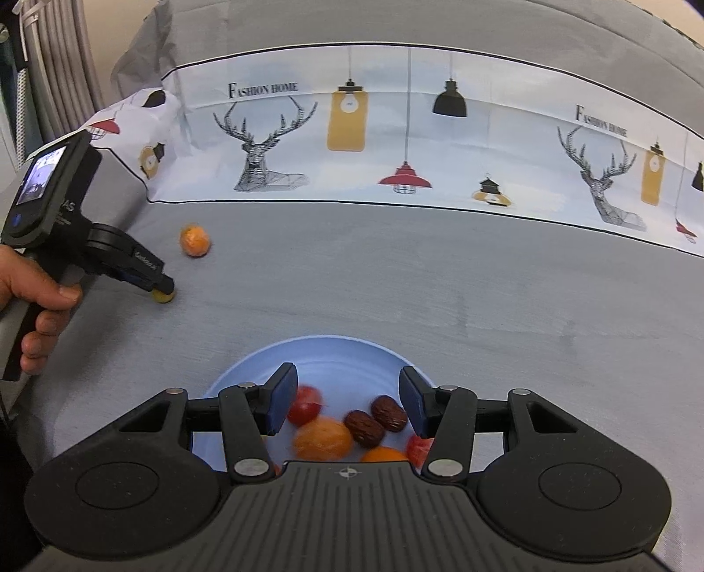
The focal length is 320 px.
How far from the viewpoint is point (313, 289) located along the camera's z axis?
1.143ft

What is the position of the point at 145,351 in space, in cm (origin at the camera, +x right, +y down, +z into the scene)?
(-20.8, 6.0, 29.5)

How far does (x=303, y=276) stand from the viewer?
362 mm

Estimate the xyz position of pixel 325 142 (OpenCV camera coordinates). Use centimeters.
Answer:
(-3.5, -24.9, 50.7)

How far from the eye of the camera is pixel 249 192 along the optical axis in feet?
1.63

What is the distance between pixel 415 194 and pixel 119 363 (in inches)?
17.41

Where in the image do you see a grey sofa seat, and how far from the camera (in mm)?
(440,285), 341 mm

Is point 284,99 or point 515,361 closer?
point 515,361

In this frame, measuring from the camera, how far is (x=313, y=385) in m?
0.26

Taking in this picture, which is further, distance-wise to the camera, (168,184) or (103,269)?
(168,184)

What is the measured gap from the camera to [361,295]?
338mm

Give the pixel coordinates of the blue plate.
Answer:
(343, 356)

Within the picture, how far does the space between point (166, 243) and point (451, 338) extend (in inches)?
15.17

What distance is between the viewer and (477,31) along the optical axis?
37.8 cm

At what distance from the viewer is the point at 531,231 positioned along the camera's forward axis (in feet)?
1.30

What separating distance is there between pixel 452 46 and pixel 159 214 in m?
0.55

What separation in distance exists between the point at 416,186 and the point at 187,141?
17.45 inches

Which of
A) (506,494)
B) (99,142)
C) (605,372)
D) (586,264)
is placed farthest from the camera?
(99,142)

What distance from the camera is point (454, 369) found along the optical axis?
0.27 metres
